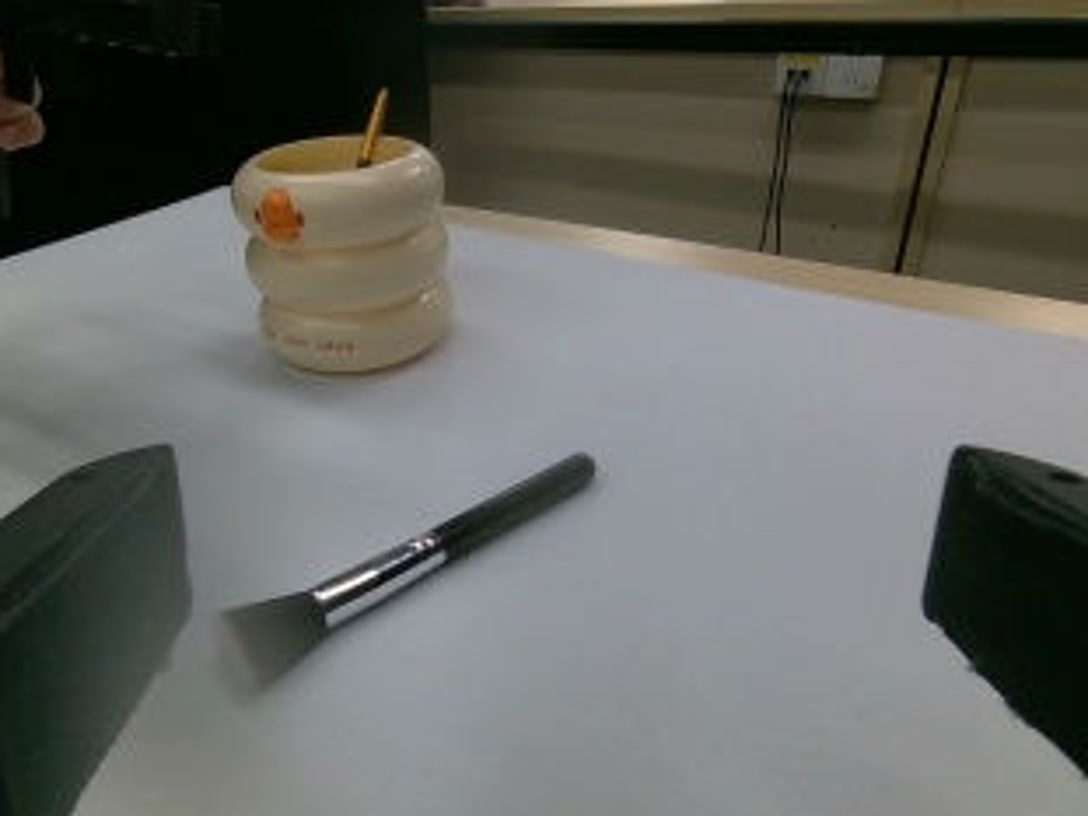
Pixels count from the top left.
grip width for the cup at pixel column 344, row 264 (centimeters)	9.6
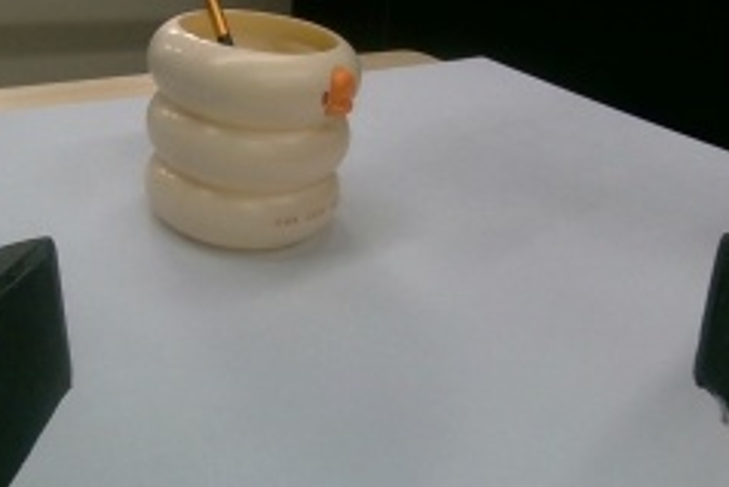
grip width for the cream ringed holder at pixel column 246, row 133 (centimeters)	9.6
